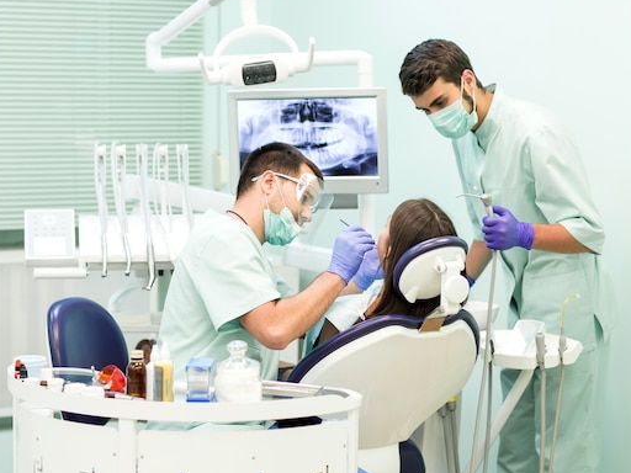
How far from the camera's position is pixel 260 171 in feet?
7.15

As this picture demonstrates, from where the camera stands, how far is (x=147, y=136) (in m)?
4.52

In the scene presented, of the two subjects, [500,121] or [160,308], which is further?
[160,308]

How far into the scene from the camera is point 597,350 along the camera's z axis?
261cm

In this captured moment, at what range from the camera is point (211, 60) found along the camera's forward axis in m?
3.07

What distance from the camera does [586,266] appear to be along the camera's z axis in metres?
2.59

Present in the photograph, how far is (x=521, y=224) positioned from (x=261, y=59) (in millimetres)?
885

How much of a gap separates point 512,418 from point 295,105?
3.33ft

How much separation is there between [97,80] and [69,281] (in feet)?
2.79

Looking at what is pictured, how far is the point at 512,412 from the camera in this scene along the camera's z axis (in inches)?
105

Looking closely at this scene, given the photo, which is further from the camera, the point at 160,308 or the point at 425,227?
the point at 160,308

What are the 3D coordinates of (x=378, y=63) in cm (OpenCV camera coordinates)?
(23, -62, 379)

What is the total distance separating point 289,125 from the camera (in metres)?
2.90

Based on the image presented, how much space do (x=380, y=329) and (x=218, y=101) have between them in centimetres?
275

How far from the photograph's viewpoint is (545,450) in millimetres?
2617

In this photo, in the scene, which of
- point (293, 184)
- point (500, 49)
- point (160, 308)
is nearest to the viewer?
point (293, 184)

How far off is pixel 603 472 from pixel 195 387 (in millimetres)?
1546

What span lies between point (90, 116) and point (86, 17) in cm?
41

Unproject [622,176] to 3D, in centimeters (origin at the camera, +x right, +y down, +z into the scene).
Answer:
(80, -16, 276)

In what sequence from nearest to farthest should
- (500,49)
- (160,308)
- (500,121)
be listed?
(500,121), (500,49), (160,308)

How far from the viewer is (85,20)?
4.37 meters

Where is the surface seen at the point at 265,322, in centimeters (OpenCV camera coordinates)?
(-9, 16, 200)

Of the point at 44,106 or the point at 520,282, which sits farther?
the point at 44,106
